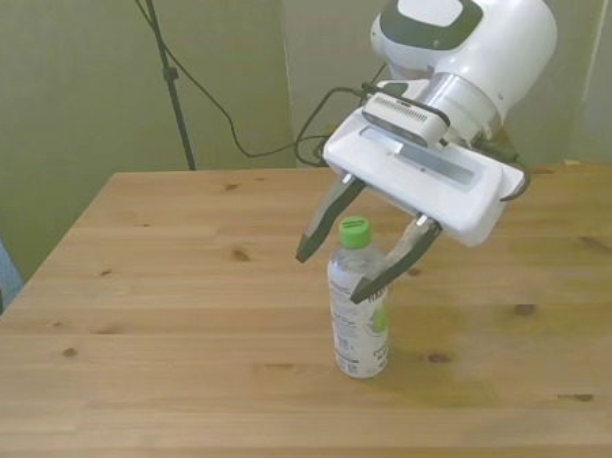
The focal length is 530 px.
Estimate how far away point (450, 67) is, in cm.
51.6
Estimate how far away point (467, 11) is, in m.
0.521
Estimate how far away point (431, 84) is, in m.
0.512
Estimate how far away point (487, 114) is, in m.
0.502
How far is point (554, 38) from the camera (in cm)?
53.3
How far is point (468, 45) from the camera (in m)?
0.518
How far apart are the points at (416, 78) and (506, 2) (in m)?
0.116
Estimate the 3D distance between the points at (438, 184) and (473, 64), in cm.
12.5
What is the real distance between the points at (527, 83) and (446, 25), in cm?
9.8
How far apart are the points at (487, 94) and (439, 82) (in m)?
0.046
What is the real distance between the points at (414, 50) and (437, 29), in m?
0.033
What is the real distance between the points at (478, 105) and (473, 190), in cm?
9.0
